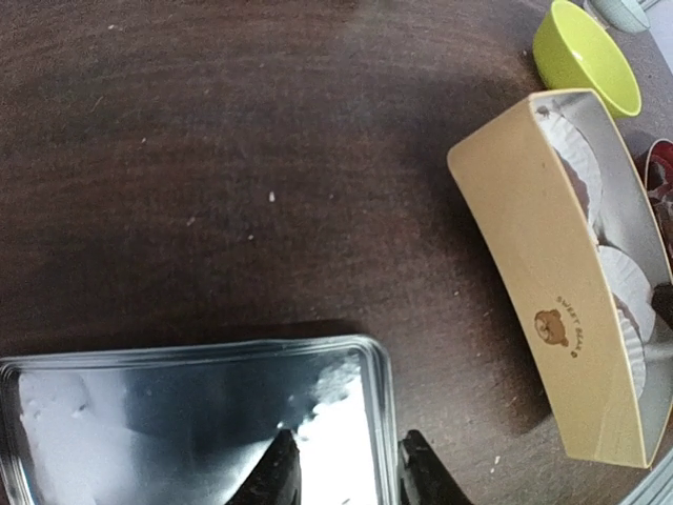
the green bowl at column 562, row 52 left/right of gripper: right
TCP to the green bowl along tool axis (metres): 0.173
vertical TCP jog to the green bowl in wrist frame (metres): up 0.146
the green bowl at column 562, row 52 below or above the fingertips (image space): above
